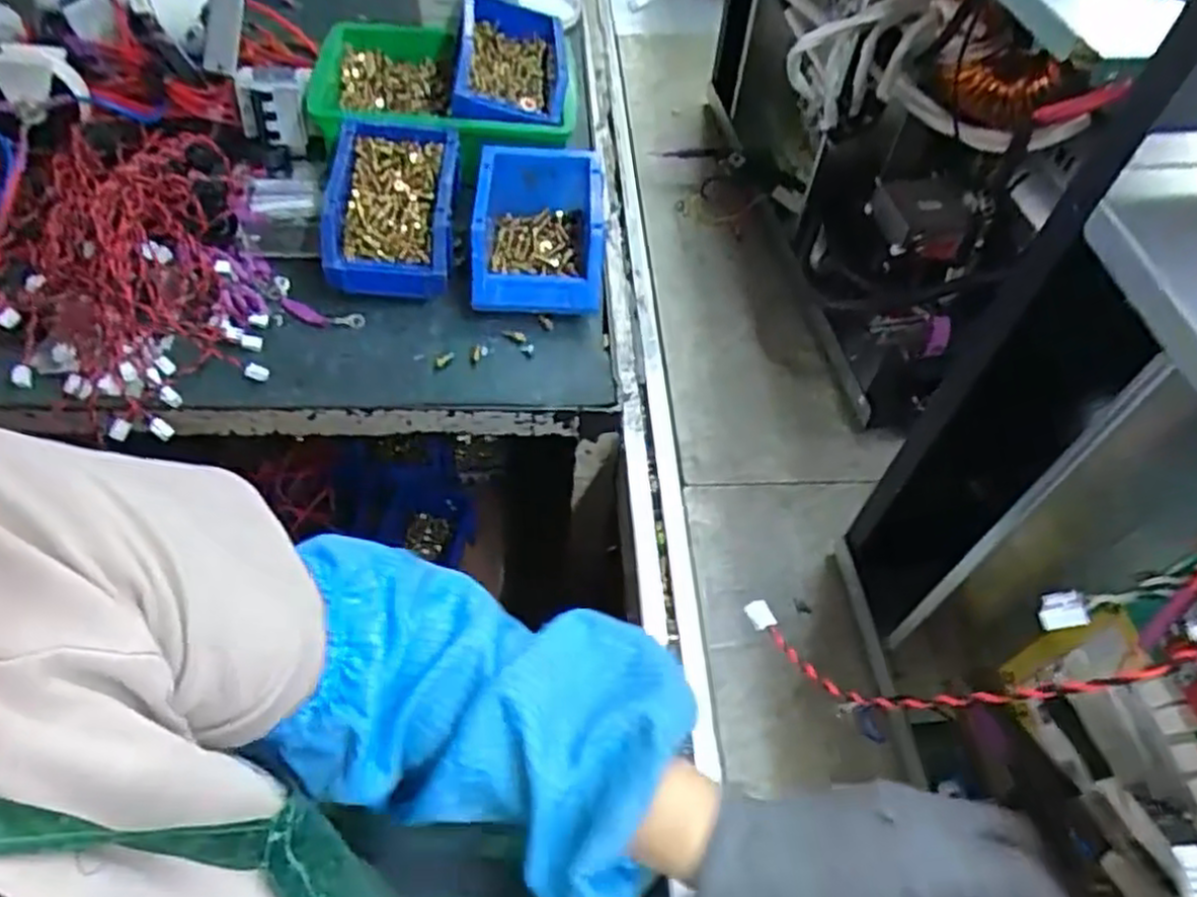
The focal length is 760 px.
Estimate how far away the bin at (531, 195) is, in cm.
68.6
